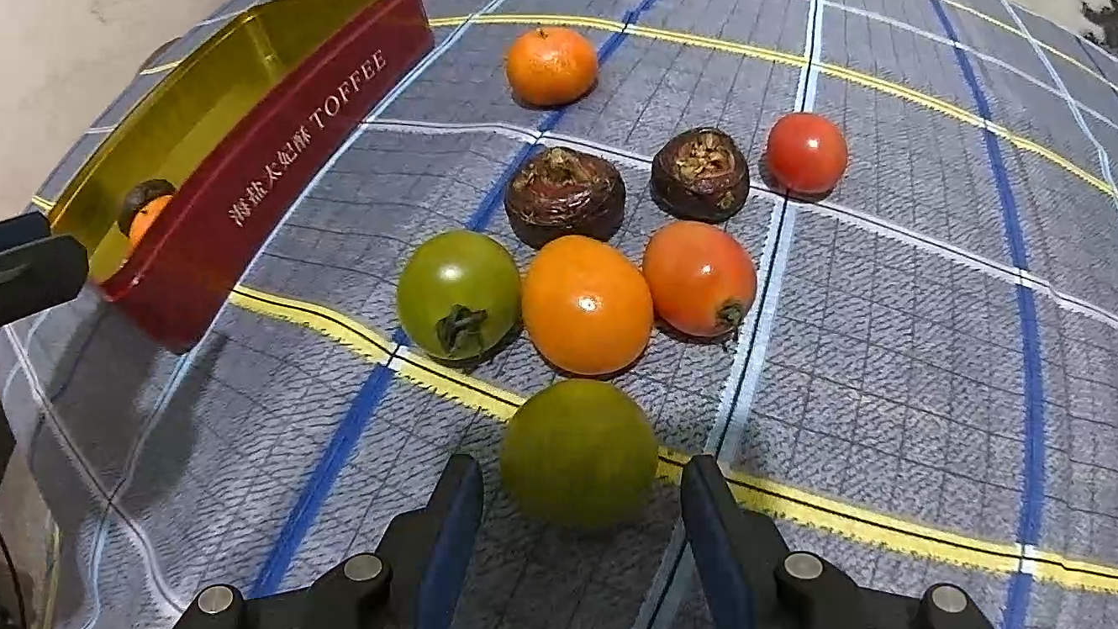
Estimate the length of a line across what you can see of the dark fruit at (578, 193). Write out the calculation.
True size ≈ 4.0 cm
Edges: (505, 202), (624, 188)
Size in the image = √((624 - 505)² + (202 - 188)²) = 120 px
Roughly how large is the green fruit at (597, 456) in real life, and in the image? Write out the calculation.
True size ≈ 3.5 cm
Edges: (504, 437), (655, 468)
Size in the image = √((655 - 504)² + (468 - 437)²) = 154 px
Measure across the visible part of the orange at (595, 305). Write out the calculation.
True size ≈ 3.4 cm
Edges: (522, 305), (652, 305)
Size in the image = 652 - 522 = 130 px
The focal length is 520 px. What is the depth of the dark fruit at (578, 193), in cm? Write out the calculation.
Distance from the camera = focal length · true size / size in the image = 520 · 4.0 / 120 = 17.3 cm
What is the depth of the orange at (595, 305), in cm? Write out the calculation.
Distance from the camera = focal length · true size / size in the image = 520 · 3.4 / 130 = 13.6 cm
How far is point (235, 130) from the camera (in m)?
0.166
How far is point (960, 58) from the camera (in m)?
0.232
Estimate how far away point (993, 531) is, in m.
0.107
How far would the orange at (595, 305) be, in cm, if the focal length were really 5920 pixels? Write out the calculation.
Distance from the camera = focal length · true size / size in the image = 5920 · 3.4 / 130 = 154.8 cm
